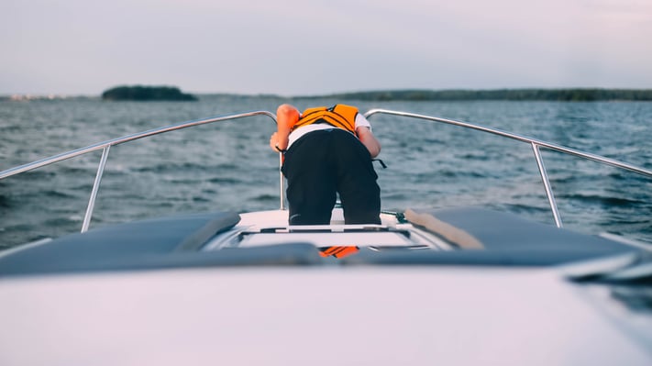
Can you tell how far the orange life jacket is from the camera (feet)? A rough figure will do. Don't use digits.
Fourteen feet
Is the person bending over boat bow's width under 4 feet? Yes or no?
Yes
